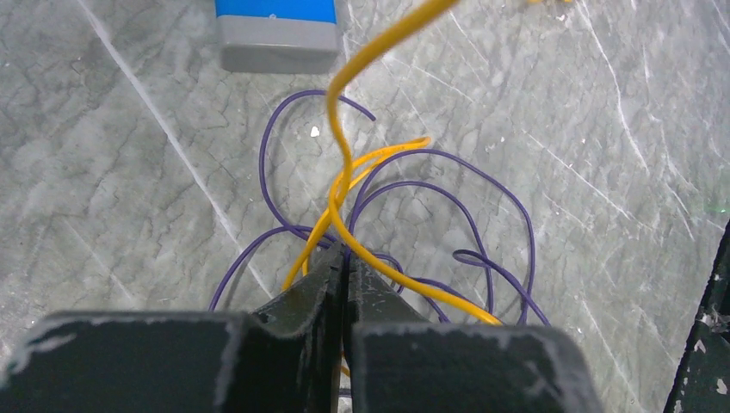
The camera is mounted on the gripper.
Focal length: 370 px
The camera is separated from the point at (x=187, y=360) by 1.3 in.
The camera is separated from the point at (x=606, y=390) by 7.8 in.
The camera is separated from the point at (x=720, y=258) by 9.5 in.
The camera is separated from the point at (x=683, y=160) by 9.3 in.
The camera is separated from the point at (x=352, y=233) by 6.1 in.
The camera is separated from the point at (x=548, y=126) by 7.8 in.
